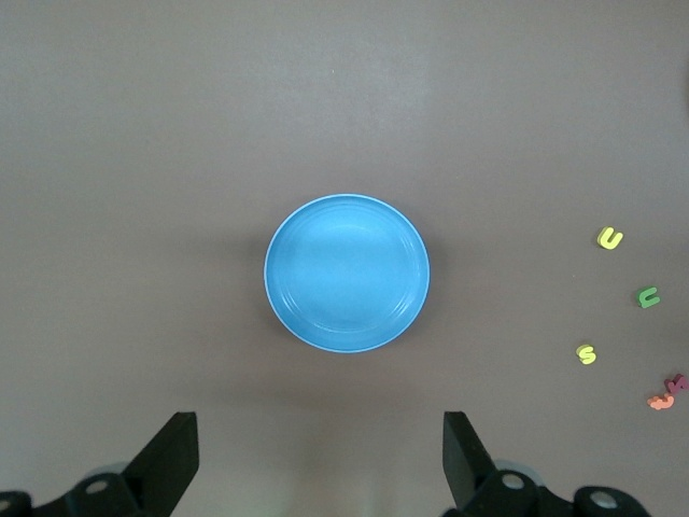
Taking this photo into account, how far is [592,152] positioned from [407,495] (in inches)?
20.74

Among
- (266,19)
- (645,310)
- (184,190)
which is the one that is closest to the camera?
(266,19)

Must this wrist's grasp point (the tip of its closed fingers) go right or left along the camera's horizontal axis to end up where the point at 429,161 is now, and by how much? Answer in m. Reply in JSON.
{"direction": "right", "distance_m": 0.106}

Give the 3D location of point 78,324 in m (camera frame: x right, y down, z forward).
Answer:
(-0.350, 0.080, 0.536)

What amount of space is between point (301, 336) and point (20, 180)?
1.254 feet

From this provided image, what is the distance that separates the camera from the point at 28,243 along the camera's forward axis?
0.509 m

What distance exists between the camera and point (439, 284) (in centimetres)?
52.7

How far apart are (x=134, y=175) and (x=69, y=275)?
0.156m

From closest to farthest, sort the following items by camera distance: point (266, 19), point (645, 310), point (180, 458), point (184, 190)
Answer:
point (180, 458), point (266, 19), point (184, 190), point (645, 310)

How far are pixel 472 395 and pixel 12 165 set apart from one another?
0.642 metres

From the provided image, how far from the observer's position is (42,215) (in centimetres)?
50.1

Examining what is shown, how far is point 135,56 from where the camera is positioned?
0.458m

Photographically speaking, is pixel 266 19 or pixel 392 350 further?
pixel 392 350

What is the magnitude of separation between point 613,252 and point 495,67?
0.271 m

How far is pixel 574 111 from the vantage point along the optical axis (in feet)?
1.561

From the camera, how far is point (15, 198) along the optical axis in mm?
496

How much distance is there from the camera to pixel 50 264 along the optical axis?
516 millimetres

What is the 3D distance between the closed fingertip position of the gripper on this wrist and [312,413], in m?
0.432

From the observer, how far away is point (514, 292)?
1.739ft

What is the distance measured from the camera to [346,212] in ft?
1.629

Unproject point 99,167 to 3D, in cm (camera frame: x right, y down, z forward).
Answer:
(-29.2, -11.3, 48.8)

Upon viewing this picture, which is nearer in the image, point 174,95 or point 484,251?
point 174,95

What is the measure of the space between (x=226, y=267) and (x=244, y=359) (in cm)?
12.6

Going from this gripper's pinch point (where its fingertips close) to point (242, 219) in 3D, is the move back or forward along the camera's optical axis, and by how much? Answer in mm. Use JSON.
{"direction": "forward", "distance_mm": 340}

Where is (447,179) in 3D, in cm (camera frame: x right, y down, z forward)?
(11.8, -9.9, 49.4)

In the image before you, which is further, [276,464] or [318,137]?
[276,464]

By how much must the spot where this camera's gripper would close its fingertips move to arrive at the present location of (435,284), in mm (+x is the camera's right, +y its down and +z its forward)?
(121, -35, 362)
